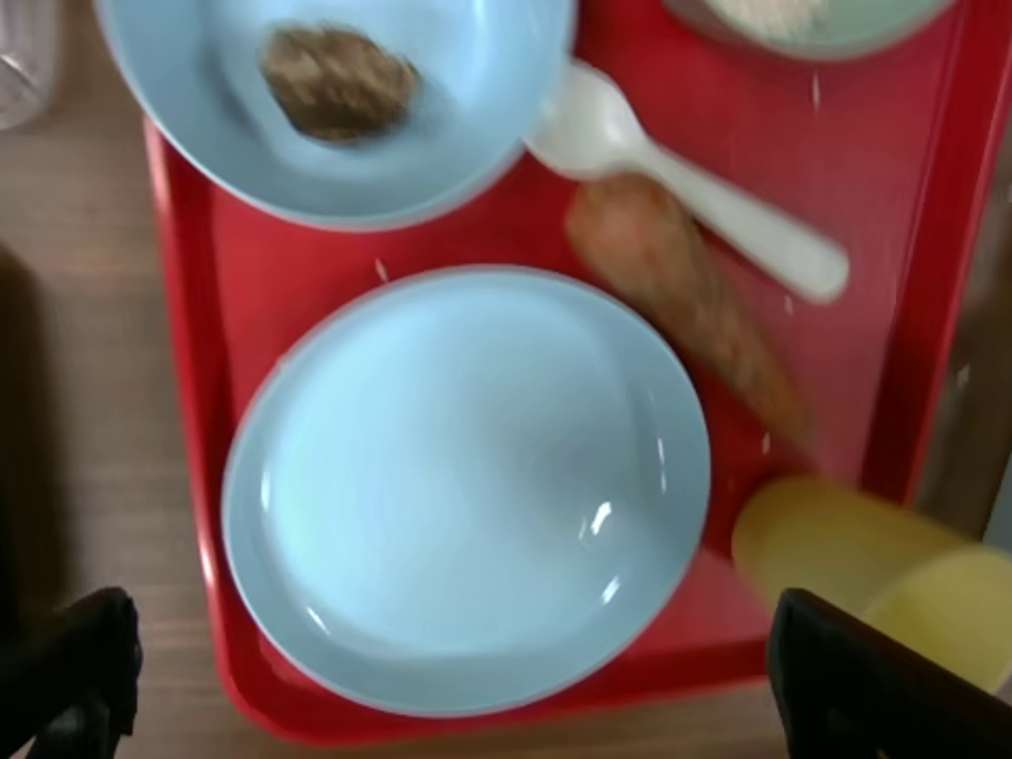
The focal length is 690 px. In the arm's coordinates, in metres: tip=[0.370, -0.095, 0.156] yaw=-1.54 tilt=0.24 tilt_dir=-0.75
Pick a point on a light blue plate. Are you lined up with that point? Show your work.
Light blue plate: pixel (469, 473)
Where the gripper would land: (382, 352)
Offset right in the picture ≈ 0.034 m
Offset up in the picture ≈ -0.051 m
Picture right, in the arm's axes = (cos(yaw), sin(yaw)) = (cos(-1.54), sin(-1.54)) = (0.031, -1.000)
Picture up, in the arm's axes = (-sin(yaw), cos(yaw)) = (1.000, 0.031)
Move = offset right * picture right + offset up * picture up = 0.034 * (0.031, -1.000) + (-0.051) * (1.000, 0.031) = (-0.050, -0.036) m
New position = tip + move = (0.370, -0.095) + (-0.050, -0.036) = (0.320, -0.131) m
Length of the move = sqrt((-0.050)^2 + (-0.036)^2) = 0.062 m
Lined up (within 0.02 m)? 0.062 >= 0.02, so no
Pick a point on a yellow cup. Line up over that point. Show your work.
Yellow cup: pixel (890, 570)
Where the gripper would land: (382, 352)
Offset right in the picture ≈ 0.160 m
Offset up in the picture ≈ -0.060 m
Picture right, in the arm's axes = (cos(yaw), sin(yaw)) = (cos(-1.54), sin(-1.54)) = (0.031, -1.000)
Picture up, in the arm's axes = (-sin(yaw), cos(yaw)) = (1.000, 0.031)
Move = offset right * picture right + offset up * picture up = 0.160 * (0.031, -1.000) + (-0.060) * (1.000, 0.031) = (-0.055, -0.162) m
New position = tip + move = (0.370, -0.095) + (-0.055, -0.162) = (0.315, -0.257) m
Length of the move = sqrt((-0.055)^2 + (-0.162)^2) = 0.171 m
Lined up before moving (within 0.02 m)? 0.171 >= 0.02, so no
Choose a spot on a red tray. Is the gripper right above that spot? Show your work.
Red tray: pixel (859, 140)
Where the gripper would land: (382, 352)
Offset right in the picture ≈ 0.181 m
Offset up in the picture ≈ 0.077 m
Picture right, in the arm's axes = (cos(yaw), sin(yaw)) = (cos(-1.54), sin(-1.54)) = (0.031, -1.000)
Picture up, in the arm's axes = (-sin(yaw), cos(yaw)) = (1.000, 0.031)
Move = offset right * picture right + offset up * picture up = 0.181 * (0.031, -1.000) + 0.077 * (1.000, 0.031) = (0.083, -0.179) m
New position = tip + move = (0.370, -0.095) + (0.083, -0.179) = (0.453, -0.274) m
Length of the move = sqrt(0.083^2 + (-0.179)^2) = 0.197 m
Lined up (within 0.02 m)? 0.197 >= 0.02, so no
